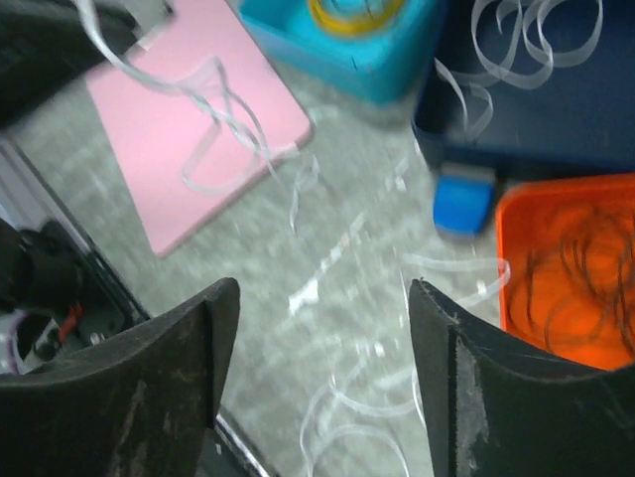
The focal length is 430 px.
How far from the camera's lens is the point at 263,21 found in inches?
18.18

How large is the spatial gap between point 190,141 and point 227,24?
0.15 m

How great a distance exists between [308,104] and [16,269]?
317 millimetres

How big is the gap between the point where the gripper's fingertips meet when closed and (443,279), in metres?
0.22

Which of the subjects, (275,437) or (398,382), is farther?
(275,437)

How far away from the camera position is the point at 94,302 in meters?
0.47

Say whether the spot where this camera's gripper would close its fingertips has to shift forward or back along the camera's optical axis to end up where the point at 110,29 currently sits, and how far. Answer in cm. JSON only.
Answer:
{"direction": "forward", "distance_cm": 3.8}

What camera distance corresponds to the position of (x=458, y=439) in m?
0.09

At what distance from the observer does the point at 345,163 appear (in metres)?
0.40

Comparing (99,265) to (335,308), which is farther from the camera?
(99,265)

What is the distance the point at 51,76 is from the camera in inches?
7.62

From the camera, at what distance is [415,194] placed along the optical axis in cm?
36.9

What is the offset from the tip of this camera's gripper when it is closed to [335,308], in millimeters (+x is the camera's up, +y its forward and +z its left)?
(-42, 223, -14)

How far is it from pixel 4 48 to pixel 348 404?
31.0 centimetres

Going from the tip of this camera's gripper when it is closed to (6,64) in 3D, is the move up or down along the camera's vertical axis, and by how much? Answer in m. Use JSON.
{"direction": "up", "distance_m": 0.090}

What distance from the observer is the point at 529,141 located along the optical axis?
1.107 ft

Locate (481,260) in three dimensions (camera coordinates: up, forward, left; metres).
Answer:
(-0.018, 0.333, -0.130)

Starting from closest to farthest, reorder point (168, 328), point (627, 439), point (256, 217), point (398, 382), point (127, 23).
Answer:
point (627, 439) → point (168, 328) → point (127, 23) → point (398, 382) → point (256, 217)

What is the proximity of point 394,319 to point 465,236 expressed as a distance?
0.292ft

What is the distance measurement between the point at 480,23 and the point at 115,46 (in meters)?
0.32

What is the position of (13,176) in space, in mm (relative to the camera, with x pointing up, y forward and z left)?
(85, 609, 418)

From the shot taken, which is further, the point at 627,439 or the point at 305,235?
the point at 305,235

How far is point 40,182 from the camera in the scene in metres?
0.58

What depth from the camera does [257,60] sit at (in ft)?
1.57

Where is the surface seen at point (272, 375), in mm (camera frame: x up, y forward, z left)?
(-120, 382, 39)

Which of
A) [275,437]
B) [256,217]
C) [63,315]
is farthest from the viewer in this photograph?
[63,315]
